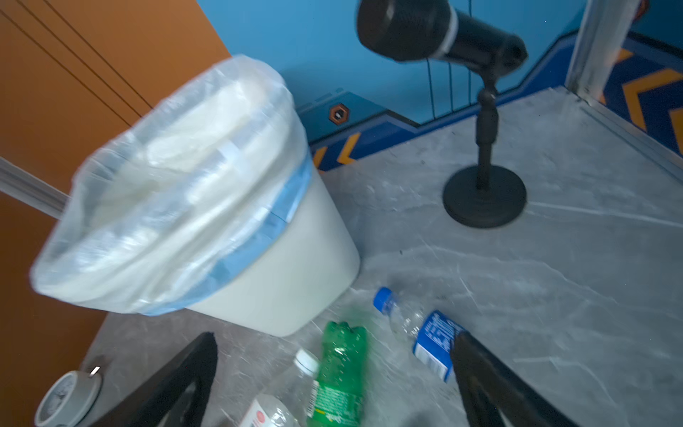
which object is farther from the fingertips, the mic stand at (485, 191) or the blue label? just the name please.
the mic stand
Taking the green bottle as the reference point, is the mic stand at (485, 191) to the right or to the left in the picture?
right
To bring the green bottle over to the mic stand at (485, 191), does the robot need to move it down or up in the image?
up
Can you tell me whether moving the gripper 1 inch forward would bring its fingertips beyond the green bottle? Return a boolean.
false
